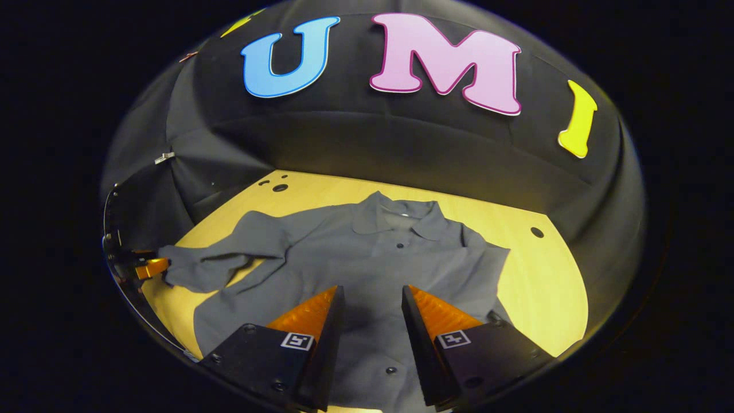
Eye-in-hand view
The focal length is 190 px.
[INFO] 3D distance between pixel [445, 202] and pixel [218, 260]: 61.6 centimetres
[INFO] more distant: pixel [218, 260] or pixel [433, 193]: Pixel [433, 193]
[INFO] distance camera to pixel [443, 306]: 10.1 centimetres
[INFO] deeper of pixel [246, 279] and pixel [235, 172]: Pixel [235, 172]
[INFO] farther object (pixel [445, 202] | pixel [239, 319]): Pixel [445, 202]
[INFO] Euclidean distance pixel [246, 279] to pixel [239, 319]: 9.4 centimetres
